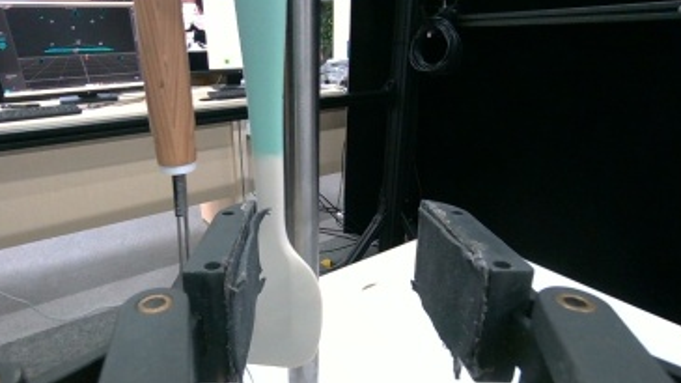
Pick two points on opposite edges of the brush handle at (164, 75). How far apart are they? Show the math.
Physical size ≈ 1.7 cm
Edge pixels: (144, 78), (188, 73)
Size in the image = √((188 - 144)² + (78 - 73)²) = 44 px
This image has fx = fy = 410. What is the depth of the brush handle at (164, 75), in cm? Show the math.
Distance = focal length × physical size / size in the image = 410 × 1.7 / 44 = 15.8 cm
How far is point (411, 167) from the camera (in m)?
1.527
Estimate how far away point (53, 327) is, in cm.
139.0
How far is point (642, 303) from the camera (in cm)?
103.4
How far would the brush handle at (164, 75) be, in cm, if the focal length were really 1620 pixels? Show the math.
Distance = focal length × physical size / size in the image = 1620 × 1.7 / 44 = 62.6 cm
